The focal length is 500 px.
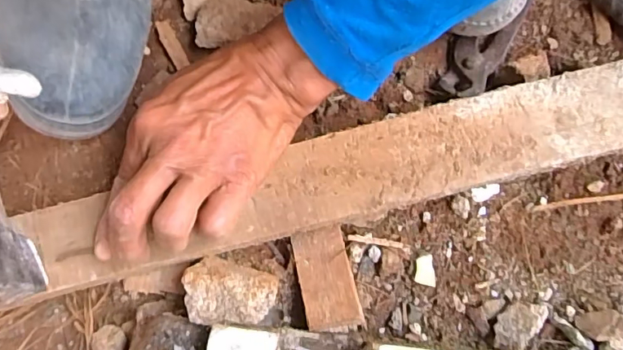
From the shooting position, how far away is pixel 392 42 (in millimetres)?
266

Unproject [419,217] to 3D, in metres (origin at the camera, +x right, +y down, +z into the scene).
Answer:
(0.075, 0.030, 0.355)

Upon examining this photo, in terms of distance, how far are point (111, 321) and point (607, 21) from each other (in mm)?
431

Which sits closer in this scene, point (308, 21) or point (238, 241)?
point (308, 21)

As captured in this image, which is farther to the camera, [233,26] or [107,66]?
[233,26]

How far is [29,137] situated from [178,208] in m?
0.171

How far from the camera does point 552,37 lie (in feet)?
1.317

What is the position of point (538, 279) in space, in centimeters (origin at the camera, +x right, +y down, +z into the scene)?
(15.6, 7.3, 35.8)

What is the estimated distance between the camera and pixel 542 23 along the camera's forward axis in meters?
0.405

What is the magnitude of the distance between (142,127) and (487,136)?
0.699 feet

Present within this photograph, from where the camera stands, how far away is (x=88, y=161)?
0.346 metres

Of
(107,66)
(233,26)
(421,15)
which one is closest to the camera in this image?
(421,15)

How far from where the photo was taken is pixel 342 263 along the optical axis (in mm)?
335

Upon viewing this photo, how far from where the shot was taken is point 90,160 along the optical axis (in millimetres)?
346

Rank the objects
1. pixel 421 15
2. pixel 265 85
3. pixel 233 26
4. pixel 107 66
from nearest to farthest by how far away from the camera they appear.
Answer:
pixel 421 15 → pixel 265 85 → pixel 107 66 → pixel 233 26

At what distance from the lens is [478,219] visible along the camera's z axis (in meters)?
0.360

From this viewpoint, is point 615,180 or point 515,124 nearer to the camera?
point 515,124

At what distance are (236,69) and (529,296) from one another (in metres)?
0.250

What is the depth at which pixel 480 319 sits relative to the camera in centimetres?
34.6

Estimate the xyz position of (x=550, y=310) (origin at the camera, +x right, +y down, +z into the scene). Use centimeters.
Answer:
(16.1, 9.2, 35.2)

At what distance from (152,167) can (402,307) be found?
19.8 centimetres

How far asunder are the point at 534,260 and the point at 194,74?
0.870ft

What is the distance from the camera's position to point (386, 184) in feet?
1.044
